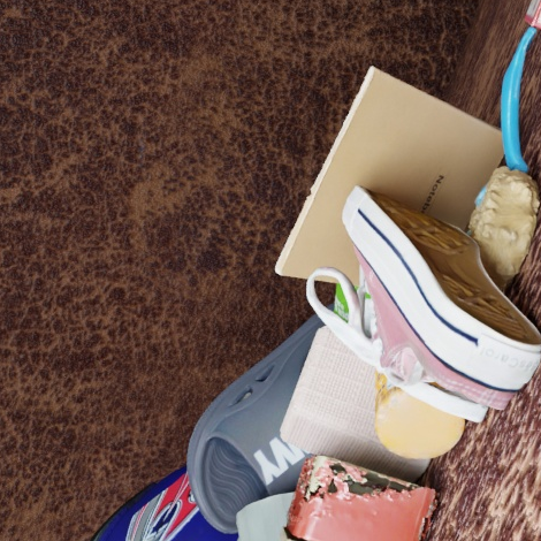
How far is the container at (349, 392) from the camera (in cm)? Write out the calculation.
Edges: (286, 410), (429, 462)
Real size across the view ≈ 11.8 cm
Apparent size = √((429 − 286)² + (462 − 410)²) = 152 px
Focal length ≈ 1060 px
Depth = focal length × real size ÷ apparent size = 1060 × 11.8 ÷ 152 = 82.3 cm
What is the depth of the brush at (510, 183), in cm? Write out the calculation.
Edges: (537, 29), (484, 263)
Real size across the view ≈ 17.3 cm
Apparent size = √((537 − 484)² + (263 − 29)²) = 240 px
Depth = focal length × real size ÷ apparent size = 1060 × 17.3 ÷ 240 = 76.4 cm
